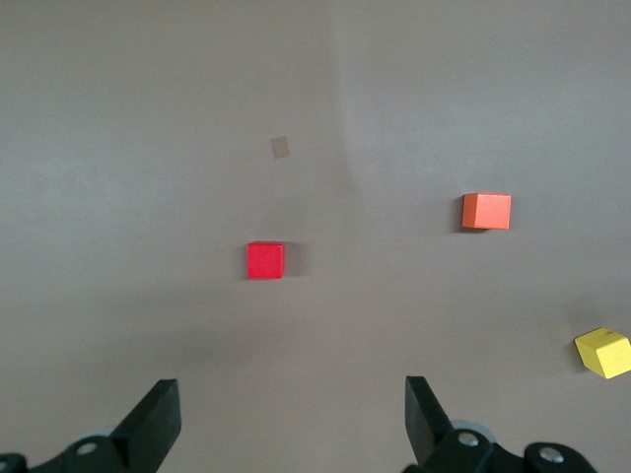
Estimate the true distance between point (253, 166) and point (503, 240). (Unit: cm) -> 39.3 cm
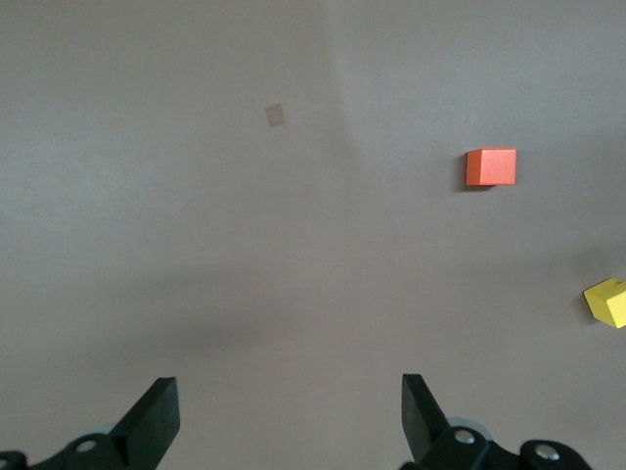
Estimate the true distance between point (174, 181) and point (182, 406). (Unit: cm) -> 35.6 cm
